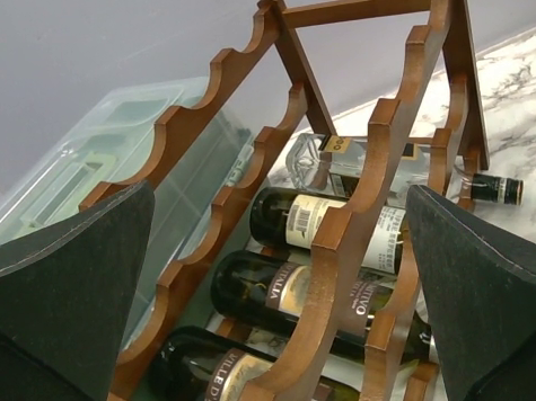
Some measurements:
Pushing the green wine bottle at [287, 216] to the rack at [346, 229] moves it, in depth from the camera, closer
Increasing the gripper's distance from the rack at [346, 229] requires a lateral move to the left.
